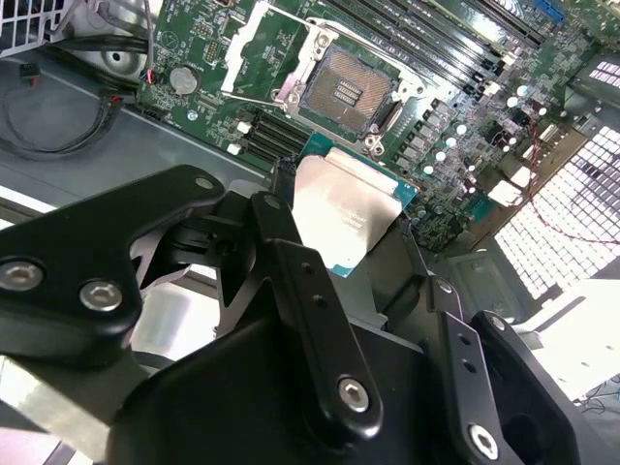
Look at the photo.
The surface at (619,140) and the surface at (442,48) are 5.3 inches apart.
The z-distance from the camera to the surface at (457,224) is 13.9 inches.
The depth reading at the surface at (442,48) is 10.8 inches.
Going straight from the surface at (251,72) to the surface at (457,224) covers 8.8 inches.
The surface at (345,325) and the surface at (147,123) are 11.0 inches apart.
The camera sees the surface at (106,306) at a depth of 2.5 inches.
